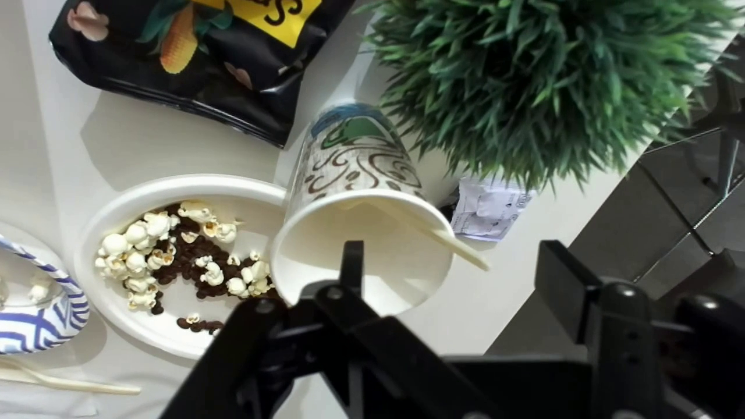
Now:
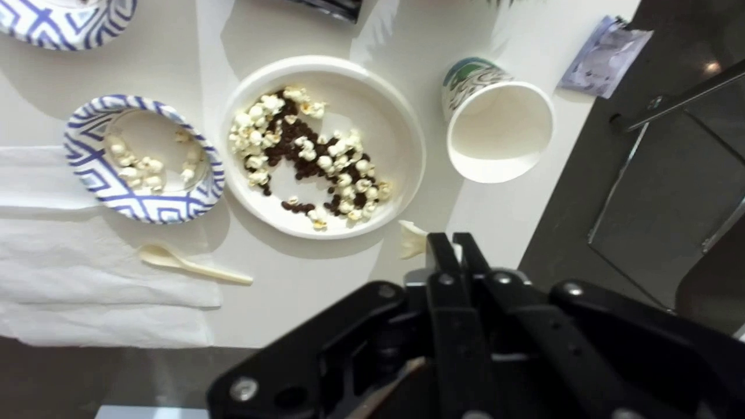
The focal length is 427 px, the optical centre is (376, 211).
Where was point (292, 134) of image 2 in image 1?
[191, 253]
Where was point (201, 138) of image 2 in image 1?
[48, 269]
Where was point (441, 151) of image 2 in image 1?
hidden
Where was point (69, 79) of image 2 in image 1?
out of view
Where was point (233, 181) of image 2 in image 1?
[106, 305]
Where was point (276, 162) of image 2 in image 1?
[170, 279]
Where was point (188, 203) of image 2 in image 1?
[39, 328]
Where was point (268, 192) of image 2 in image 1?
[157, 310]
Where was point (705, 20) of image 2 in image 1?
hidden
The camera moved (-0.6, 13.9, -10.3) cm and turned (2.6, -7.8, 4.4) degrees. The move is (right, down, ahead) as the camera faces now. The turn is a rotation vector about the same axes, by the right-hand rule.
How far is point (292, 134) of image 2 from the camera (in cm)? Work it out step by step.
Match in image 1: (191, 253)
Lens distortion: small
Corrected for the turn = (191, 253) rotated by (-2.6, 7.8, -4.4) degrees = (260, 282)
Disparity in y = 282 − 134 = 148 px
Pixels from centre = 282 − 211 = 71 px
Depth = (focal length × move down − pixels from centre × move ahead) ÷ disparity = (427 × 13.9 − 71 × (-10.3)) ÷ 148 = (5935.3 − (-731.3)) ÷ 148 = 6666.6 ÷ 148 = 45.0 cm
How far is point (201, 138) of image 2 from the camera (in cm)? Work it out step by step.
Match in image 1: (48, 269)
Lens distortion: small
Corrected for the turn = (48, 269) rotated by (-2.6, 7.8, -4.4) degrees = (135, 304)
Disparity in y = 304 − 138 = 166 px
Pixels from centre = 304 − 211 = 93 px
Depth = (focal length × move down − pixels from centre × move ahead) ÷ disparity = (427 × 13.9 − 93 × (-10.3)) ÷ 166 = (5935.3 − (-957.9)) ÷ 166 = 6893.2 ÷ 166 = 41.5 cm
